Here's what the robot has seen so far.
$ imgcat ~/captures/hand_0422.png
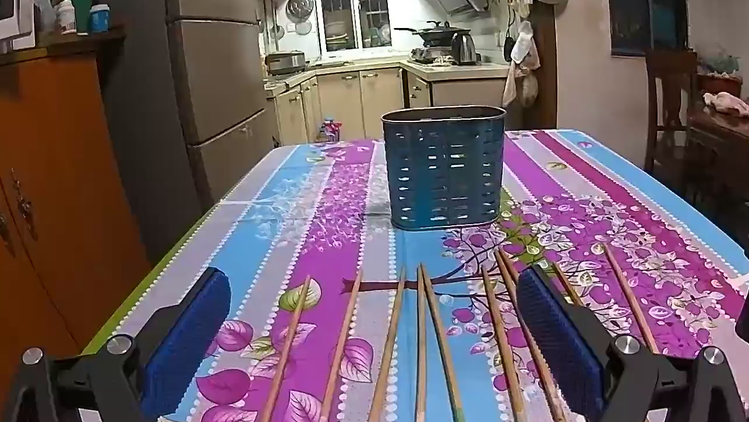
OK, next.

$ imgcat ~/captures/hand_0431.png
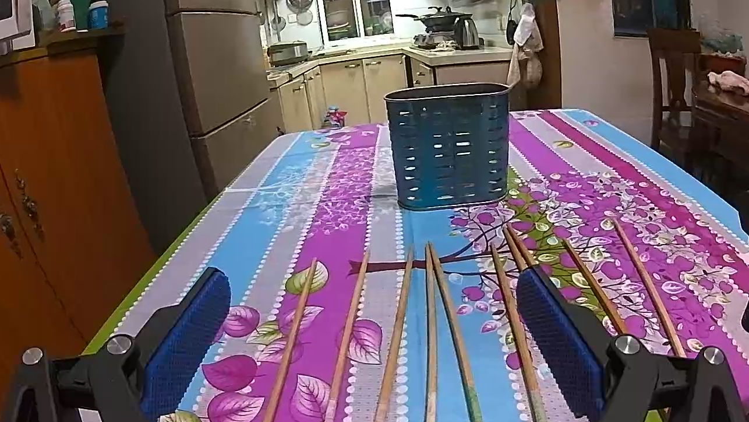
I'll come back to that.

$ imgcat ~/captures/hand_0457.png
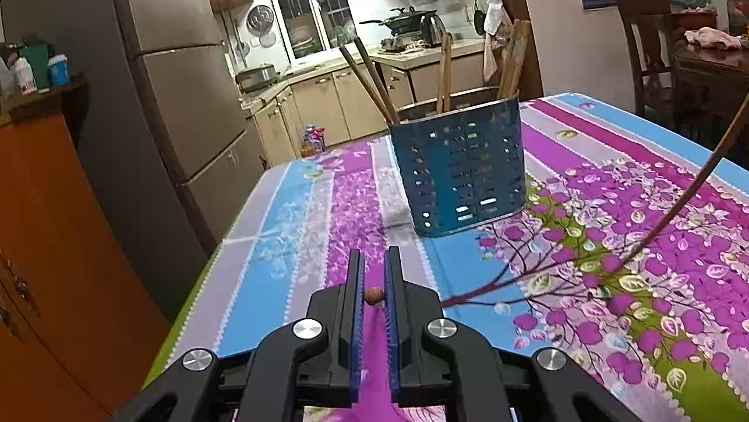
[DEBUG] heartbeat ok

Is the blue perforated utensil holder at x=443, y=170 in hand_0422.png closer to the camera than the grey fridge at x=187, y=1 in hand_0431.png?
yes
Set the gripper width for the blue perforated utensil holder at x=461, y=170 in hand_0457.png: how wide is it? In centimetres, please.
14.3 cm
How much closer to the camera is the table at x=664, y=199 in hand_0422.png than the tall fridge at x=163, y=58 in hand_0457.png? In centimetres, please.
39.2 cm
